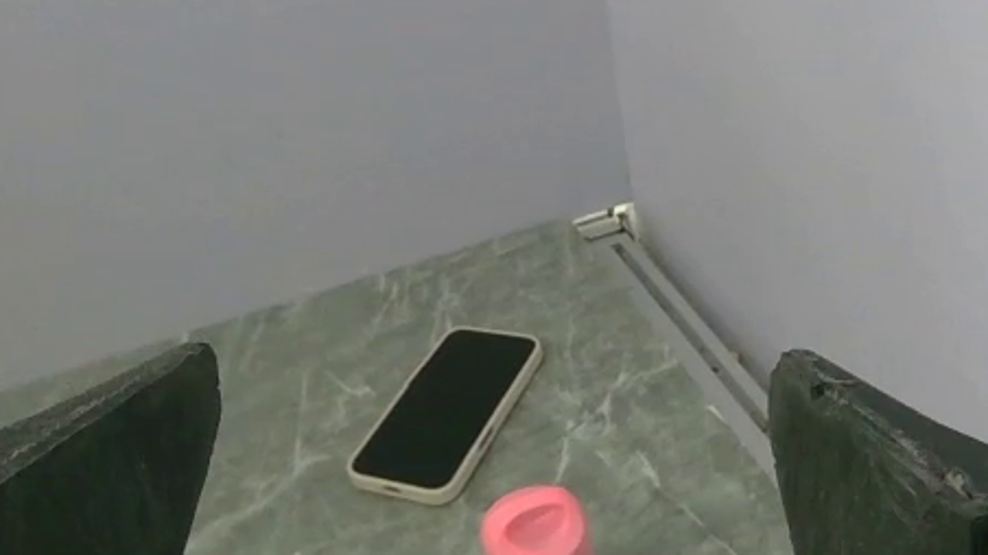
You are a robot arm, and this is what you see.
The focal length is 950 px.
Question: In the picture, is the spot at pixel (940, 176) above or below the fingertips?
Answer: above

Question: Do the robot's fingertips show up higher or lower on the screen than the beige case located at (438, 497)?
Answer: higher

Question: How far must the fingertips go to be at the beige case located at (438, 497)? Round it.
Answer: 43 cm

